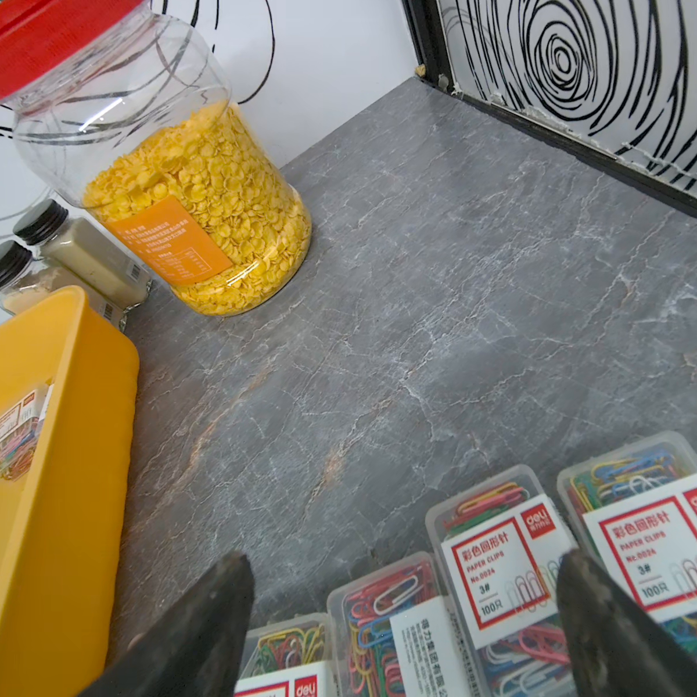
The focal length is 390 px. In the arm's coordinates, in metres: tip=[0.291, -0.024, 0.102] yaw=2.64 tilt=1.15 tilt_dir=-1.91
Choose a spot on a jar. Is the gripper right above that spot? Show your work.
Jar: pixel (131, 132)
Spot straight below the gripper: (468, 606)
Offset right in the picture ≈ -0.161 m
Offset up in the picture ≈ 0.224 m
Picture right, in the arm's axes = (cos(yaw), sin(yaw)) = (cos(2.64), sin(2.64)) = (-0.877, 0.481)
Picture up, in the arm's axes = (-sin(yaw), cos(yaw)) = (-0.481, -0.877)
Move = offset right × picture right + offset up × picture up = -0.161 × (-0.877, 0.481) + 0.224 × (-0.481, -0.877) = (0.033, -0.274) m
Target = tip + move = (0.291, -0.024) + (0.033, -0.274) = (0.324, -0.298) m
Length of the move = √(0.033² + (-0.274)²) = 0.276 m
Lined up (within 0.02 m)? 0.276 ≥ 0.02, so no
